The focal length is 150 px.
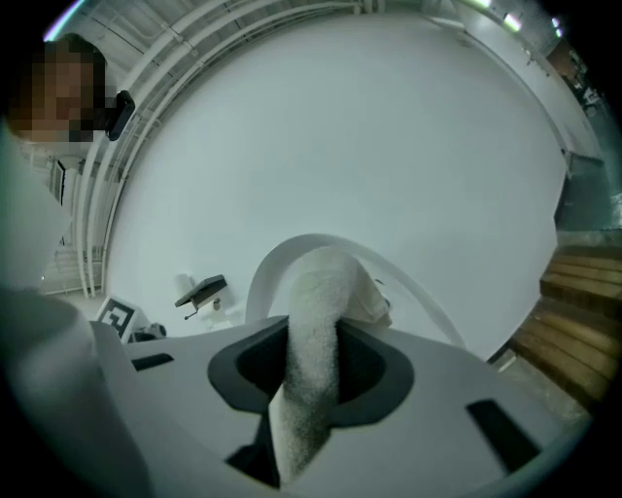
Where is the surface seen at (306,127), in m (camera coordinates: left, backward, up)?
(0.020, -0.460, 0.437)

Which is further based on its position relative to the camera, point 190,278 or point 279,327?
point 190,278

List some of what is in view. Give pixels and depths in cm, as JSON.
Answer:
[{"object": "cloth", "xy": [319, 302], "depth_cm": 9.0}]

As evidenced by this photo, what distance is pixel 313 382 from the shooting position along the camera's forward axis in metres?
0.072

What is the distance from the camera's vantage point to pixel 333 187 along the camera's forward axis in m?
0.445

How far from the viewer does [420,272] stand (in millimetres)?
395

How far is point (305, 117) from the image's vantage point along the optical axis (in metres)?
0.459

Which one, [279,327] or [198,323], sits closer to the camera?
[279,327]

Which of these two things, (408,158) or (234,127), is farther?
(234,127)

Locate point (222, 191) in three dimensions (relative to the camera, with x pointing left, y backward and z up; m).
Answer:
(0.372, -0.534, 0.226)

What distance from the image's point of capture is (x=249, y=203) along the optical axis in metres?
0.506

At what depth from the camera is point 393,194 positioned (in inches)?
16.09

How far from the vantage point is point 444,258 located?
0.375m

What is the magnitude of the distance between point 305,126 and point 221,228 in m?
0.510

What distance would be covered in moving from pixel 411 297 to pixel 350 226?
0.881 ft

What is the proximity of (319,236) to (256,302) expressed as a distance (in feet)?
0.680

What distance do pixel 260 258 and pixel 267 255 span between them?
7.83 inches

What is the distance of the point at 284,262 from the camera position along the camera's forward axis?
338 mm
